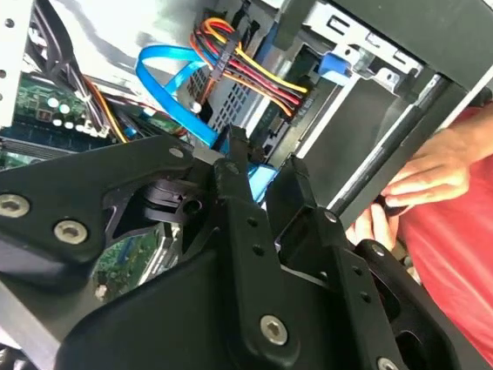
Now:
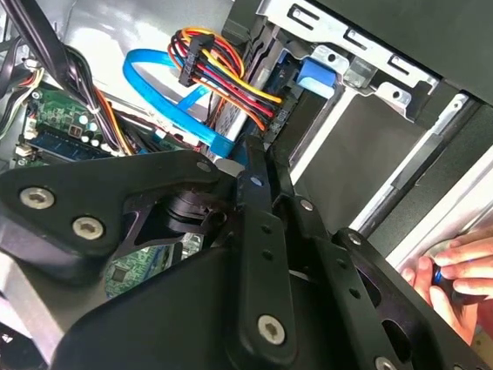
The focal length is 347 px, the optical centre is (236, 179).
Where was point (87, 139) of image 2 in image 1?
[60, 123]
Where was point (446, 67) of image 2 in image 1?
[433, 58]
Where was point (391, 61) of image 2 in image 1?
[395, 55]
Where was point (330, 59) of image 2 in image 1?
[346, 53]
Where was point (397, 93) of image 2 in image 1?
[390, 75]
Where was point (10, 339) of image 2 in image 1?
hidden
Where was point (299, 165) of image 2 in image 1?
[310, 139]
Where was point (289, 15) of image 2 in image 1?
[328, 24]
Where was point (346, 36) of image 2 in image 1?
[367, 38]
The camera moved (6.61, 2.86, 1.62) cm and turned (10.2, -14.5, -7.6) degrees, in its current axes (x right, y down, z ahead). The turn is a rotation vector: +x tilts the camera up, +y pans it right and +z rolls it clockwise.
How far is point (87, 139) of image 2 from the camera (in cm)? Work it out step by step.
Match in image 1: (60, 123)
Lens distortion: small
Corrected for the turn = (60, 123) rotated by (-10.2, 14.5, 7.6) degrees = (166, 172)
Disparity in x = 166 − 87 = 79 px
Pixels from centre = 166 − 236 = -70 px
Depth = (focal length × move right − pixels from centre × move ahead) / disparity = (347 × 6.61 − (-70) × 1.62) / 79 = (2293.67 − (-113.4)) / 79 = 2407.07 / 79 = 30.5 cm
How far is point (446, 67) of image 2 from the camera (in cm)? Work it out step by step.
Match in image 1: (433, 58)
Lens distortion: small
Corrected for the turn = (433, 58) rotated by (-10.2, 14.5, 7.6) degrees = (573, 144)
Disparity in x = 573 − 446 = 127 px
Pixels from centre = 573 − 236 = 337 px
Depth = (focal length × move right − pixels from centre × move ahead) / disparity = (347 × 6.61 − 337 × 1.62) / 127 = (2293.67 − 545.94) / 127 = 1747.73 / 127 = 13.8 cm
